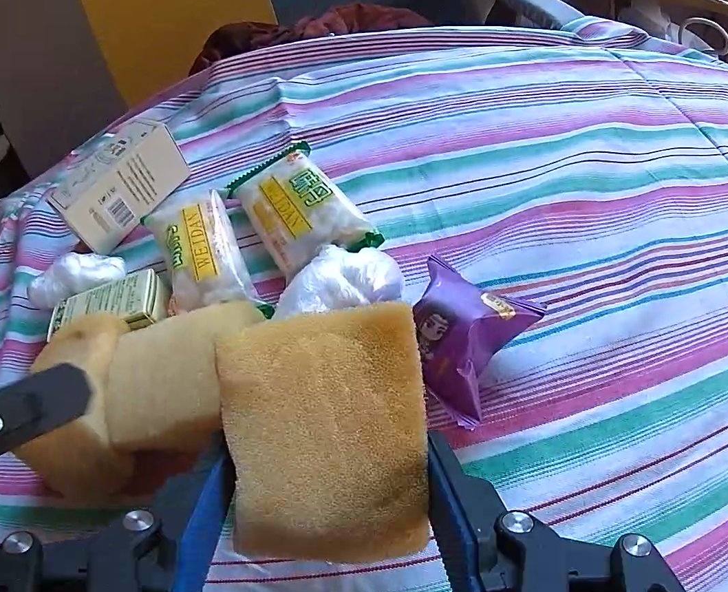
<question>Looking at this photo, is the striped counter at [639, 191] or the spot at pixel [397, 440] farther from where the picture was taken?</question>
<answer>The striped counter at [639, 191]</answer>
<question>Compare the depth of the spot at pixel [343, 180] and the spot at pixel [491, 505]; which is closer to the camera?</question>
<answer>The spot at pixel [491, 505]</answer>
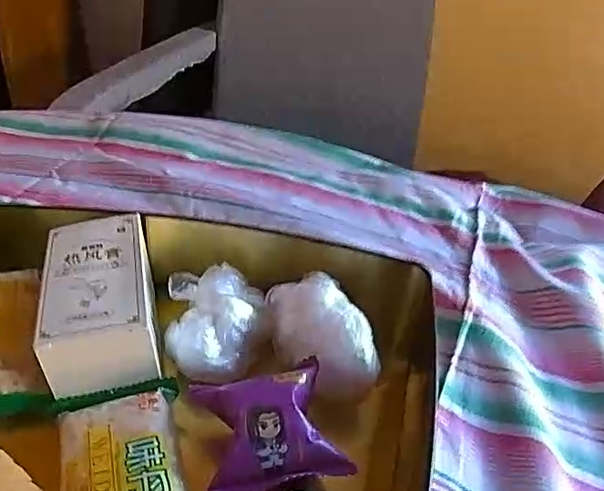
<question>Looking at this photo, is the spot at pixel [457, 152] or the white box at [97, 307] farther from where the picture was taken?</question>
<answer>The spot at pixel [457, 152]</answer>
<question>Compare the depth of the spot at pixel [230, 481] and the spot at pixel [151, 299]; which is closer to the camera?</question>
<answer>The spot at pixel [230, 481]</answer>
